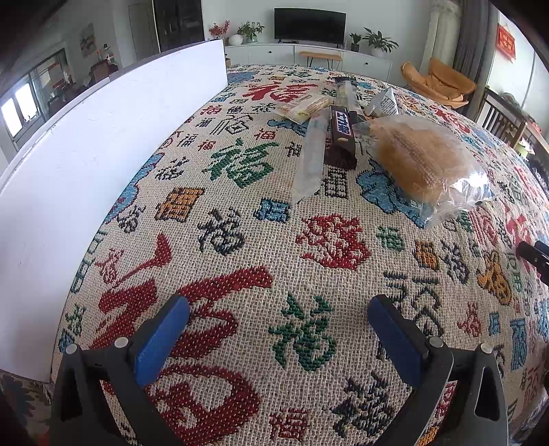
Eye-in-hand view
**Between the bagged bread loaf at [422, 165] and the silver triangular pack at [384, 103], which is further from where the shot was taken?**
the silver triangular pack

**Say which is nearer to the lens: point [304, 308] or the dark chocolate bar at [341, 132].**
point [304, 308]

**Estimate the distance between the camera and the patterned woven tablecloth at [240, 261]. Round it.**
12 centimeters

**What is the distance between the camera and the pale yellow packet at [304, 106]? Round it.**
21 centimeters

